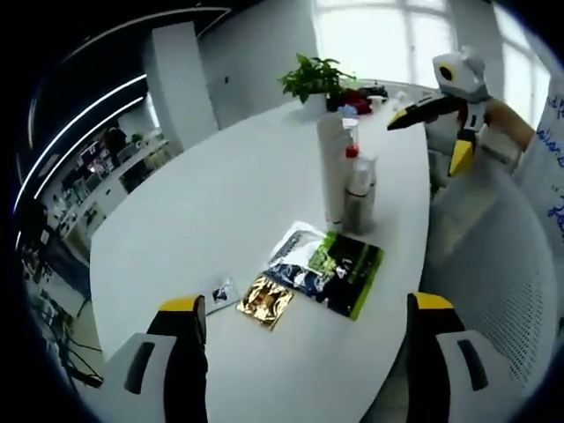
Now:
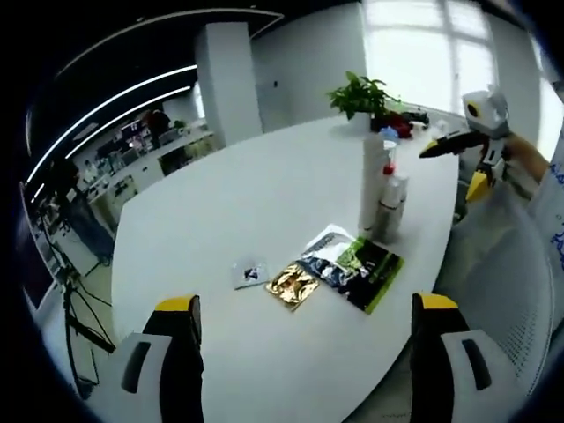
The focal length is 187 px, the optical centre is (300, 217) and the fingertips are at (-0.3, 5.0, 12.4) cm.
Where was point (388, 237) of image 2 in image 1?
[361, 227]
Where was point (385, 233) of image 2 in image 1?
[358, 223]
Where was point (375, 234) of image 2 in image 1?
[347, 226]
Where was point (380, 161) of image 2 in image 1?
[340, 142]
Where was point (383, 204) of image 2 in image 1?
[351, 192]
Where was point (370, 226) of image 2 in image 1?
[339, 218]
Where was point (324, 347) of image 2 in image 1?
[313, 364]
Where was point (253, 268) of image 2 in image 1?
[221, 288]
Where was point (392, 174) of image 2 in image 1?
[357, 156]
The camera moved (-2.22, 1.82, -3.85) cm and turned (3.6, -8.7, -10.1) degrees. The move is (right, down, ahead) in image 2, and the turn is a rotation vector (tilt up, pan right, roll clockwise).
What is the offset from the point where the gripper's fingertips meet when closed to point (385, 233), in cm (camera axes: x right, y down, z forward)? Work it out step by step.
Same point in image 1: (358, 223)
Lens distortion: small
With the camera's turn undone = (358, 223) rotated by (-3.6, 8.7, 10.1) degrees = (388, 249)
Disparity in y = 249 - 233 = 16 px
Pixels from centre = 249 - 217 = 32 px
Depth = (focal length * move down - pixels from centre * move ahead) / disparity = (187 * 1.82 - 32 * (-3.85)) / 16 = (340.34 - (-123.2)) / 16 = 463.54 / 16 = 29.0 cm
Right of the camera ~ 14.3 cm
Down from the camera ~ 2.6 cm
From the fingertips = (right, down, depth) - fingertips = (14.3, 2.6, 29.0) - (-0.3, 5.0, 12.4) = (14.6, -2.4, 16.6) cm
Between the fingers? no
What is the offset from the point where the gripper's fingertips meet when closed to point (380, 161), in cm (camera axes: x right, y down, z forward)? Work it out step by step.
Same point in image 1: (340, 142)
Lens distortion: small
With the camera's turn undone = (340, 142) rotated by (-3.6, 8.7, 10.1) degrees = (382, 163)
Disparity in x = 382 - 380 = 2 px, too small to triangulate
Depth by eye ~ 24.1 cm
Right of the camera ~ 11.4 cm
Down from the camera ~ -7.9 cm
From the fingertips = (right, down, depth) - fingertips = (11.4, -7.9, 24.1) - (-0.3, 5.0, 12.4) = (11.7, -12.9, 11.7) cm
Between the fingers? no
